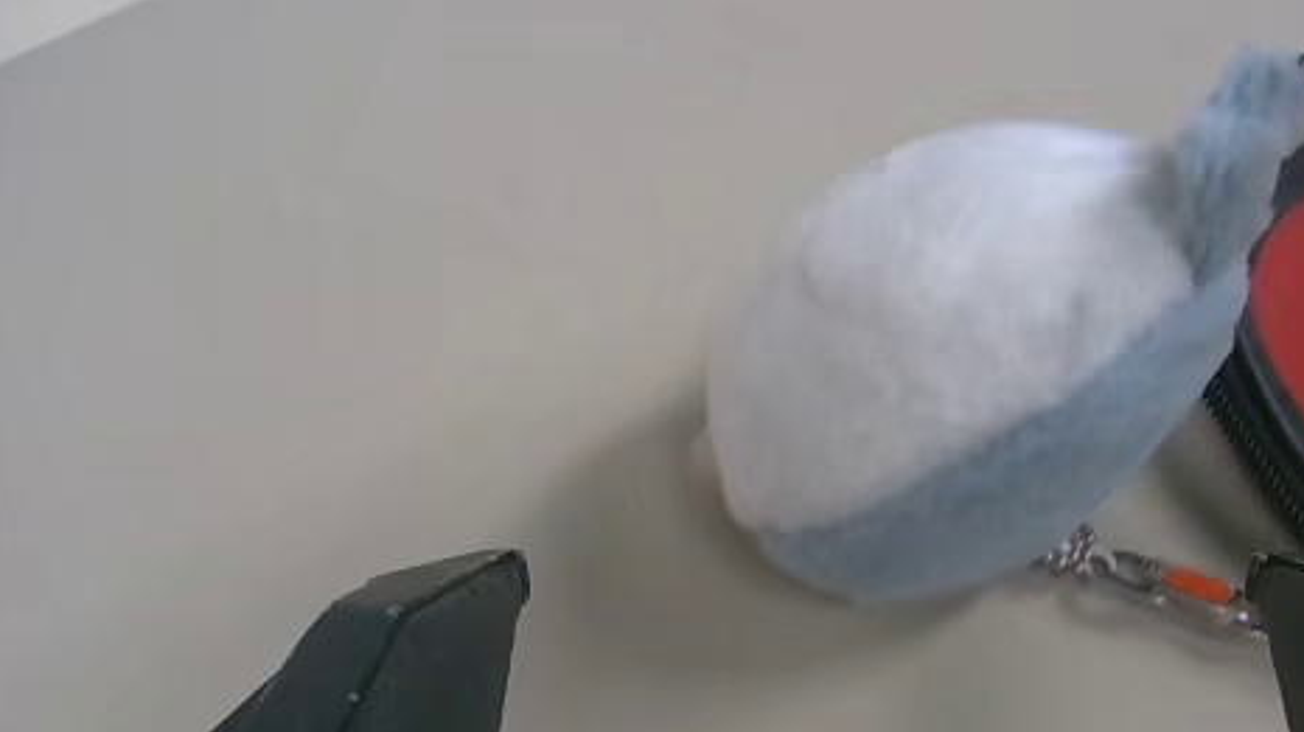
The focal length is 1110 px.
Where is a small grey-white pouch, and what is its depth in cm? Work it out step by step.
Location: (985, 363)
Endpoints: (759, 544), (1273, 52)
Apparent size = sqrt((1273 - 759)^2 + (544 - 52)^2) = 712 px
True size: about 9.1 cm
Depth = focal length * true size / apparent size = 1110 * 9.1 / 712 = 14.2 cm
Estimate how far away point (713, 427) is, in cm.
16.5
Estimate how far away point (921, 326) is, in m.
0.140
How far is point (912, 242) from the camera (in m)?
0.143
